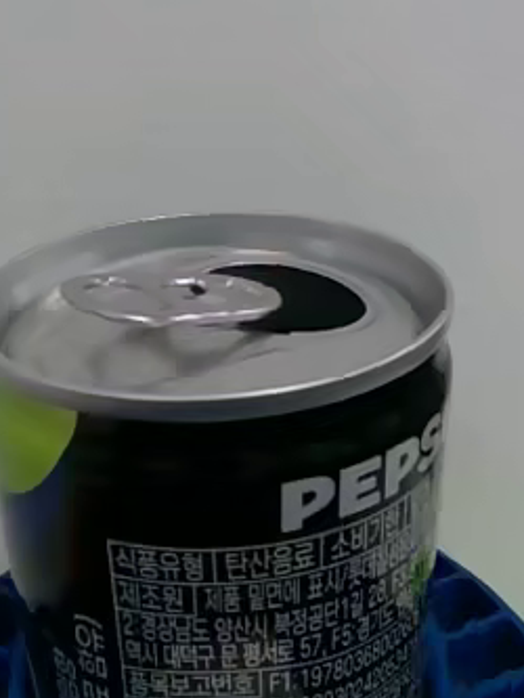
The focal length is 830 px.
1. the depth at the spot at pixel (342, 158) in cm?
29.2 cm
2. Please verify whether the lens is less than 14 cm from the spot at pixel (292, 13).
no
3. is the spot at pixel (233, 13) more distant from the lens than the spot at pixel (466, 430)
no
